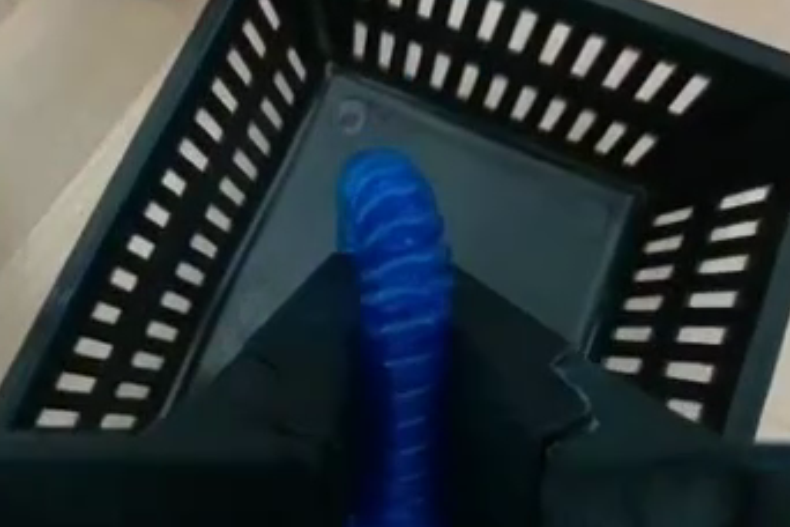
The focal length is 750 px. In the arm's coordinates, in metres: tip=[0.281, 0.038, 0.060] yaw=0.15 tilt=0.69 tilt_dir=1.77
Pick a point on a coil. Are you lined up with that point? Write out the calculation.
Coil: at (386, 315)
Spot straight below the gripper: (380, 288)
Gap right in the picture ≈ 0.000 m
Gap up in the picture ≈ -0.006 m
Picture right, in the arm's axes = (cos(yaw), sin(yaw)) = (cos(0.15), sin(0.15)) = (0.989, 0.149)
Picture up, in the arm's axes = (-sin(yaw), cos(yaw)) = (-0.149, 0.989)
Move = gap right · picture right + gap up · picture up = 0.000 · (0.989, 0.149) + (-0.006) · (-0.149, 0.989) = (0.001, -0.006) m
Goal = tip + move = (0.281, 0.038) + (0.001, -0.006) = (0.282, 0.032) m
Length of the move = √(0.001² + (-0.006)²) = 0.006 m
Lined up (within 0.02 m)? 0.006 < 0.02, so yes
